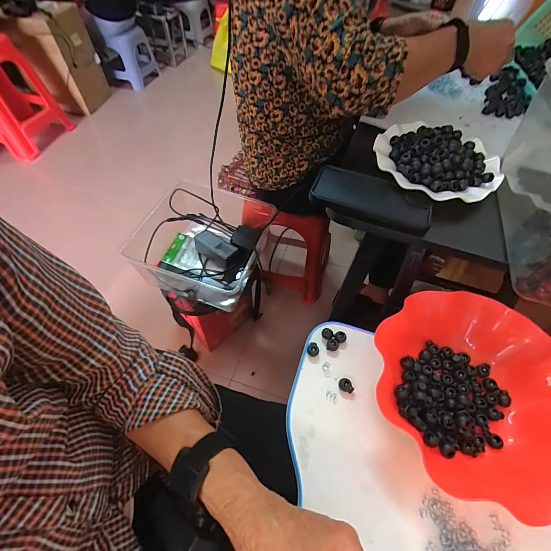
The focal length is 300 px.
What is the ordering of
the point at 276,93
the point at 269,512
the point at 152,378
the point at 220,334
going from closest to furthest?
1. the point at 269,512
2. the point at 152,378
3. the point at 276,93
4. the point at 220,334

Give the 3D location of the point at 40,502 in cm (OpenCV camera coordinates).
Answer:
(-19.1, 18.5, 24.4)

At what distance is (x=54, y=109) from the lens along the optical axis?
1846 mm

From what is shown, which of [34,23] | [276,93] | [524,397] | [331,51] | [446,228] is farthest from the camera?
[34,23]

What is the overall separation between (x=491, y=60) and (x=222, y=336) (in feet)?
3.176

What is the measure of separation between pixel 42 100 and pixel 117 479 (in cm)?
233.4

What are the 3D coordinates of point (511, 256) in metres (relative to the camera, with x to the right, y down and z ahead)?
(0.294, -0.024, 0.375)

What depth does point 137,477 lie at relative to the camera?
0.350 metres

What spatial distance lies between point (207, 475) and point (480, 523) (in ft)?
0.921

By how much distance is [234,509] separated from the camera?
0.236 m

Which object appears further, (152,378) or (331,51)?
(331,51)

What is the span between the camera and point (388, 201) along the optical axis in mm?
418

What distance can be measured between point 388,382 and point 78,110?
2652 millimetres

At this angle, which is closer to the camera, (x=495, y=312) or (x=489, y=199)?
(x=495, y=312)

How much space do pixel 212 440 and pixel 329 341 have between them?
191 mm

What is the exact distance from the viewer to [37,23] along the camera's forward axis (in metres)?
1.763

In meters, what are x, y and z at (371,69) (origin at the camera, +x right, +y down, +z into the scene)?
(0.128, -0.275, 0.400)

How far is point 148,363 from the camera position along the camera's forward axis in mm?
326

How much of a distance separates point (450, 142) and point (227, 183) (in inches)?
25.12

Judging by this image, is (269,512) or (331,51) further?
(331,51)

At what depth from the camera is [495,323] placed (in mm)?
388

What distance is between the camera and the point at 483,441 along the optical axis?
0.340 m

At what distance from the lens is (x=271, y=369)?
104.4 cm
